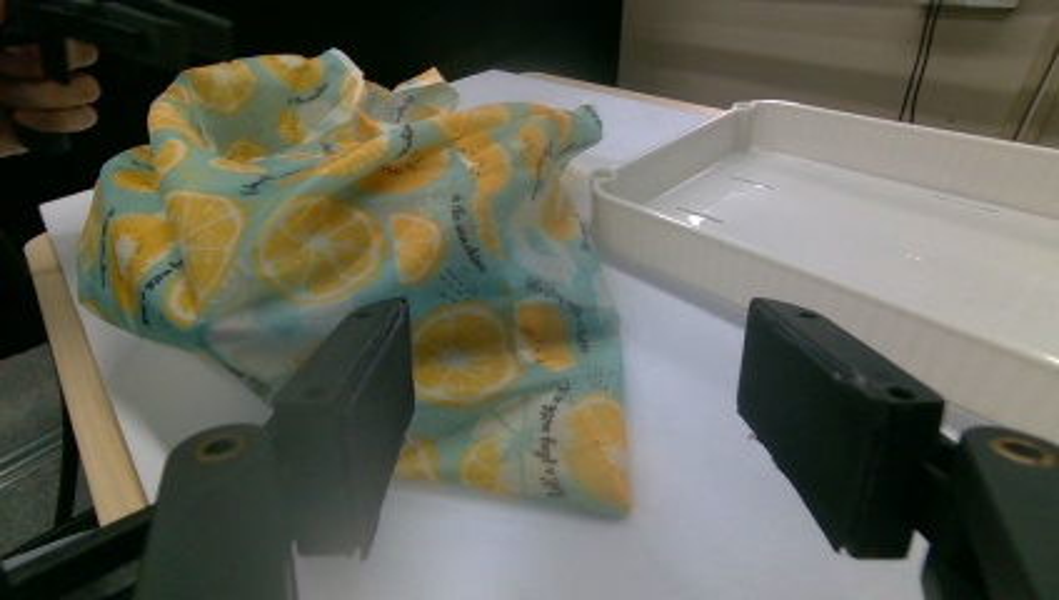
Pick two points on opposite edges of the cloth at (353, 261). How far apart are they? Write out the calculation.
Physical size ~ 24.1 cm
Opposite edges: (92, 208), (618, 316)
Apparent size = sqrt((618 - 92)**2 + (316 - 208)**2) = 537 px
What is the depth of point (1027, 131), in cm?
119.1
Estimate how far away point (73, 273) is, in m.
0.37
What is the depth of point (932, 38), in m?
1.23
